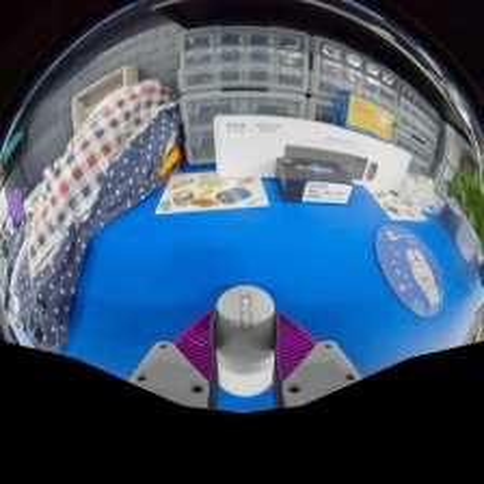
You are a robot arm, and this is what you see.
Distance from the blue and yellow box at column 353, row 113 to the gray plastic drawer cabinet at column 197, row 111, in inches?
13.2 in.
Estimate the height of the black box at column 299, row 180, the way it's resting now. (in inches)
2.1 in.
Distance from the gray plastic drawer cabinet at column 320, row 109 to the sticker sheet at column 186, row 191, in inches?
14.1 in.
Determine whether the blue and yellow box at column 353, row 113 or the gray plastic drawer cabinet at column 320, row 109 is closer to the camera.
The blue and yellow box.
